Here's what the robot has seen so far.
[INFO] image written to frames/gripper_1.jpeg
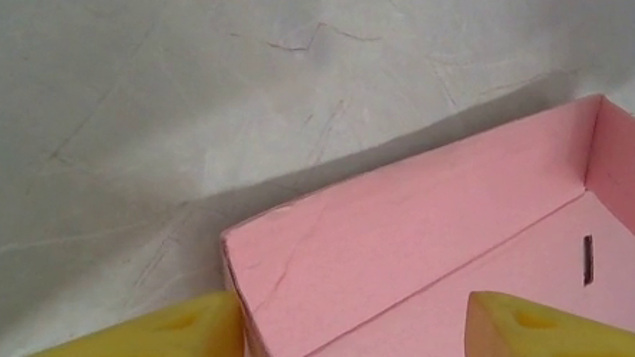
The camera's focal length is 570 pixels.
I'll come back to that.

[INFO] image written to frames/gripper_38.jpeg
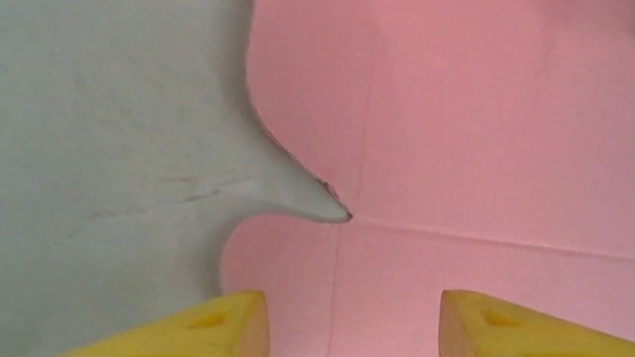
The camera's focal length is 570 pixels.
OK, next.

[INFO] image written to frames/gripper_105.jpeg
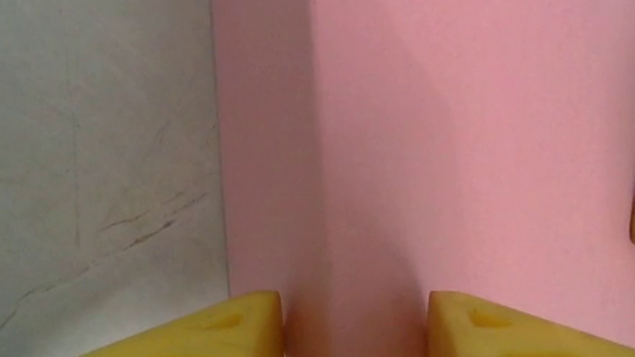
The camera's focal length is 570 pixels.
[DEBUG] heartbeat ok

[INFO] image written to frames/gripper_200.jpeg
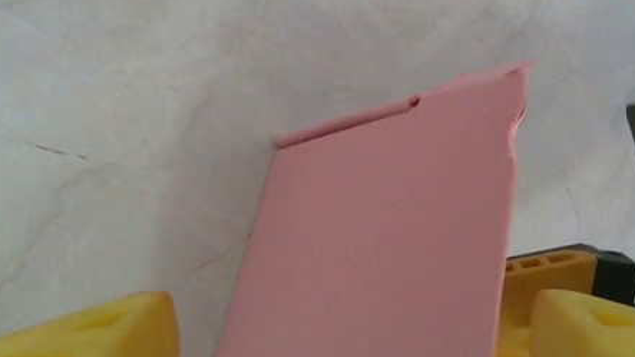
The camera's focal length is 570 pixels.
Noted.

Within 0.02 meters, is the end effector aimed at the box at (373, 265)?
No
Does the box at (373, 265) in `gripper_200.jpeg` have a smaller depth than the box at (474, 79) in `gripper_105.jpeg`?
No
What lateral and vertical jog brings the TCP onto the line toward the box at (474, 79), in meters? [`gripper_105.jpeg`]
right: 0.02, up: 0.03
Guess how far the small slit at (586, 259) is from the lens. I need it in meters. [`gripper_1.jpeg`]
0.21
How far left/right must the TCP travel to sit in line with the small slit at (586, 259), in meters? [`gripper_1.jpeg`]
right: 0.09
